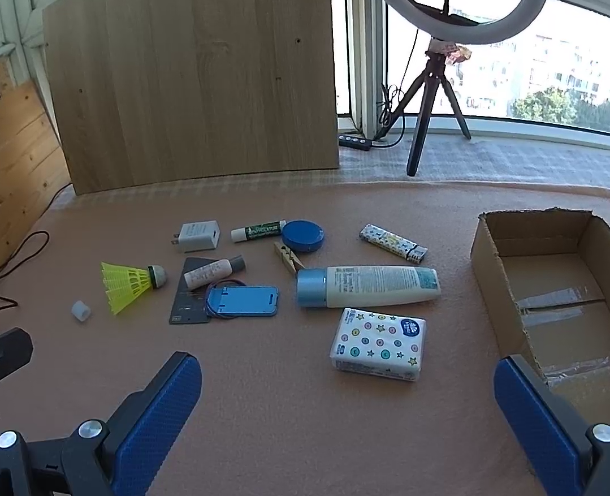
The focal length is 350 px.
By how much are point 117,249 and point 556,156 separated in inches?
31.18

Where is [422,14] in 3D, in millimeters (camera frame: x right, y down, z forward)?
(158, -338, 402)

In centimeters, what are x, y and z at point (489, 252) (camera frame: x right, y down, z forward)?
(17.6, 0.4, 30.3)

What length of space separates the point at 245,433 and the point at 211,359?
3.38 inches

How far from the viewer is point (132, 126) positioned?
1.793ft

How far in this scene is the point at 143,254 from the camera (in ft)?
1.498

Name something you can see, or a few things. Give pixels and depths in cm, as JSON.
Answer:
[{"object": "open brown cardboard box", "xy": [580, 293], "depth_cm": 30.4}, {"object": "pinkish cloth-covered table", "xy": [345, 457], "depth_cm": 24.1}, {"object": "dark grey card", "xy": [187, 305], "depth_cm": 38.0}, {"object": "blue phone stand", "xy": [243, 302], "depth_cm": 36.7}, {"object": "blue cap", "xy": [303, 236], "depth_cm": 41.6}]

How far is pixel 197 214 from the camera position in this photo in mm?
508

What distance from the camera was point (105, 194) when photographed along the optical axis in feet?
2.007

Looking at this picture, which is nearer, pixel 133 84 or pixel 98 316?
pixel 98 316

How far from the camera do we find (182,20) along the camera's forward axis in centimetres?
44.2

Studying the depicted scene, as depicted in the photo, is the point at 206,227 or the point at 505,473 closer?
the point at 505,473

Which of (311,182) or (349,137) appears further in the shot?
(349,137)

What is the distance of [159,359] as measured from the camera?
330 mm

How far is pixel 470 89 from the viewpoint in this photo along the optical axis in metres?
0.592

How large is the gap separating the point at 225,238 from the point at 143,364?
199 millimetres

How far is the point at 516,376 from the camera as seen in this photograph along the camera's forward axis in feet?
0.268

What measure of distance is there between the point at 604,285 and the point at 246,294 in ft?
1.364
